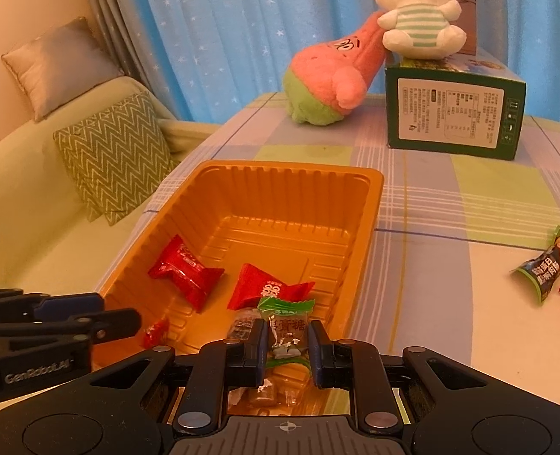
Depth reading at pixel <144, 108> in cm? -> About 108.8 cm
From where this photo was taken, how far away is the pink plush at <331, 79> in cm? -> About 46.3 cm
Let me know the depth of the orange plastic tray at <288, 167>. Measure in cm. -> About 33.6 cm
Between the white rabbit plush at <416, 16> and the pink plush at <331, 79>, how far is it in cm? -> About 17.3 cm
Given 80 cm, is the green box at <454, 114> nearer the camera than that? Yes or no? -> Yes
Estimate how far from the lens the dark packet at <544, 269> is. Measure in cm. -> About 23.4 cm
